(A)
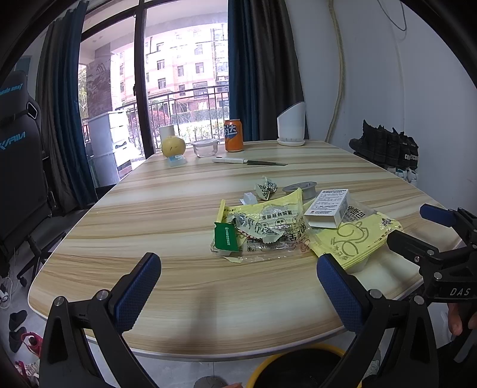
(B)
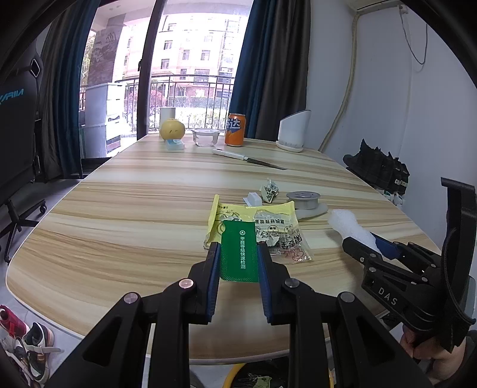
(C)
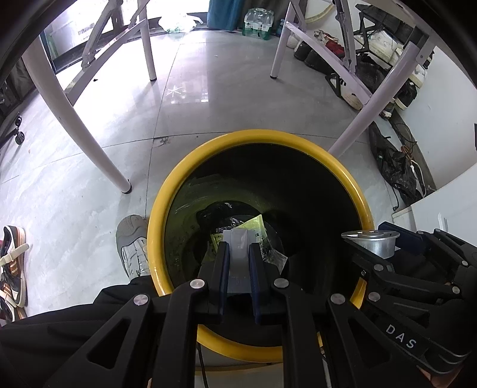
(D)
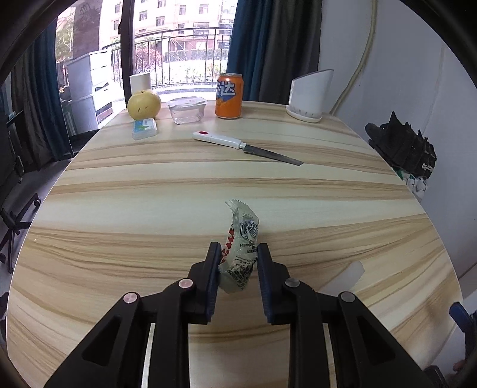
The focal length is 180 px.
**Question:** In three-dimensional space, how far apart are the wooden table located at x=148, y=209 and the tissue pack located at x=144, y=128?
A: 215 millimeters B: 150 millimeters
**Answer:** A

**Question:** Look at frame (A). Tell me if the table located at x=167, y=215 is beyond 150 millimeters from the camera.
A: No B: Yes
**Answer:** B

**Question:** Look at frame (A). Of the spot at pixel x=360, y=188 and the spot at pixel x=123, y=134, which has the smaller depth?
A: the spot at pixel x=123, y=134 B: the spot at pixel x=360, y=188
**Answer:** B

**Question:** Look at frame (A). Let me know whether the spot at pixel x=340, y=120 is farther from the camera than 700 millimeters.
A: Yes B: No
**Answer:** A

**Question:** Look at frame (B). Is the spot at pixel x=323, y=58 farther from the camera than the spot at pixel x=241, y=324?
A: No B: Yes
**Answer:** B

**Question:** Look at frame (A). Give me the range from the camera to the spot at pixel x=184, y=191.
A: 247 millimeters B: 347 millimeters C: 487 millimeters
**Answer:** B

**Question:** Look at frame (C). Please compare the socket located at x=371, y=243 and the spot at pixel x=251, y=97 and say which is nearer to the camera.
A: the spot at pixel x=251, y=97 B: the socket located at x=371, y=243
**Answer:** B

